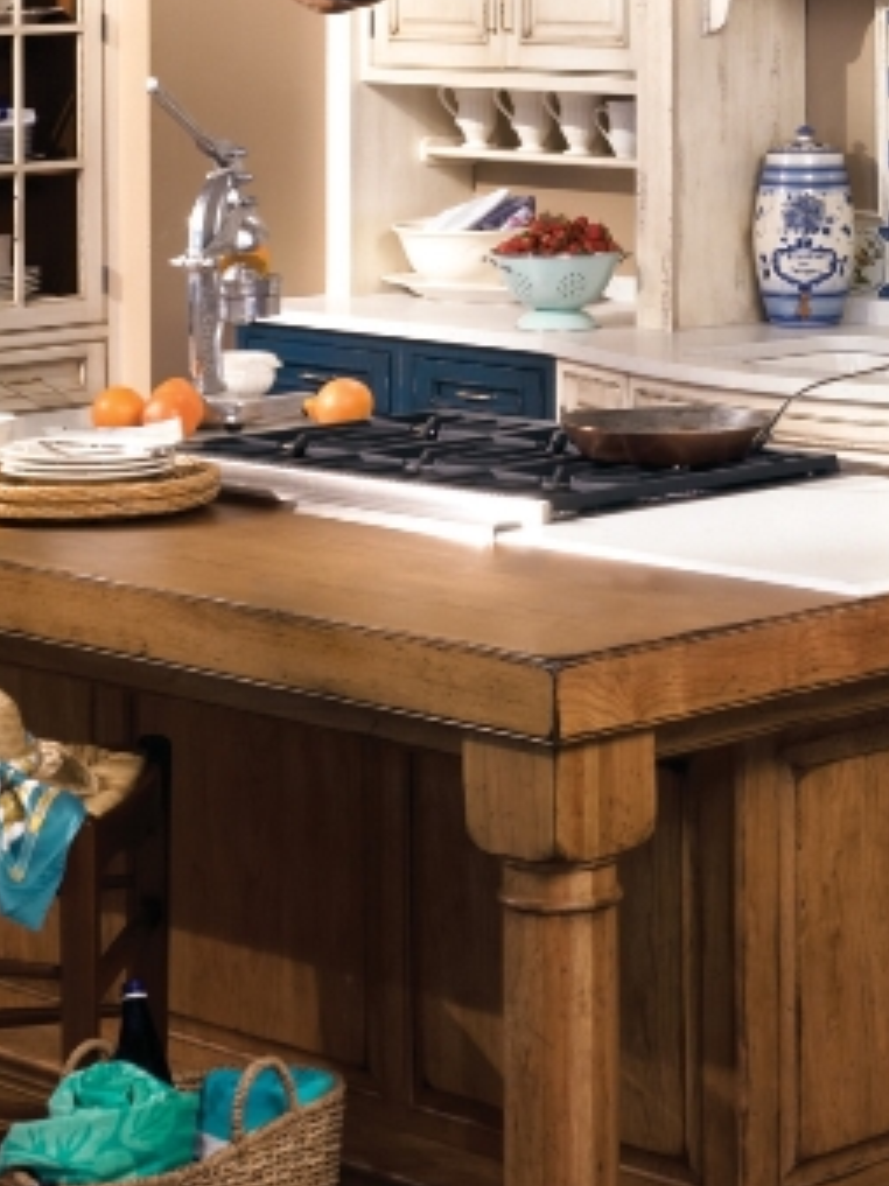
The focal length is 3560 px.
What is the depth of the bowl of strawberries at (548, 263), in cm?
698.8
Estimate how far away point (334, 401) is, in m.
5.17
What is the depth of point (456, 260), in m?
7.55
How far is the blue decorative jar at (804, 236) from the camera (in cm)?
691.8
